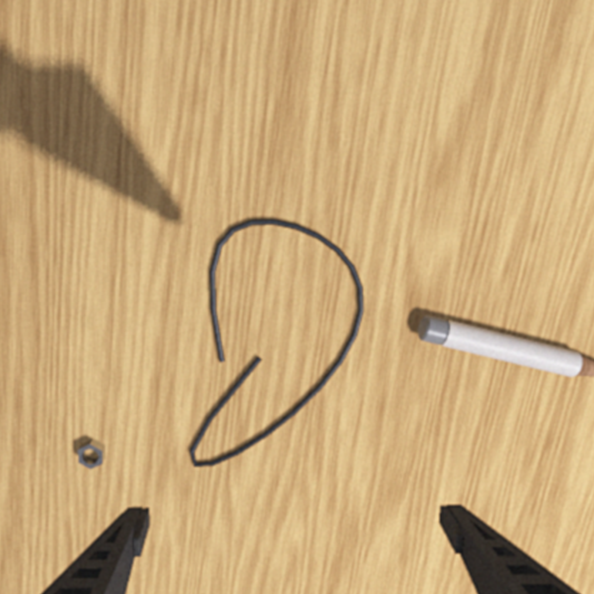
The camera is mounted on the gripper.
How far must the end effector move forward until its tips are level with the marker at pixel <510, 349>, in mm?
About 139 mm, forward only.
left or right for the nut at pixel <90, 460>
Going by the photo, left.
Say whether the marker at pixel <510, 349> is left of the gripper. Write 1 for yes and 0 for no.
0
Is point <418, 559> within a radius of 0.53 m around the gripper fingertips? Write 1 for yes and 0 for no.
1
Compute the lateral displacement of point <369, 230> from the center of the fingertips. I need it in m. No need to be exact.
Roughly 0.05 m right for point <369, 230>.
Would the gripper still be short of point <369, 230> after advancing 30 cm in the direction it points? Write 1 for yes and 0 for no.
0
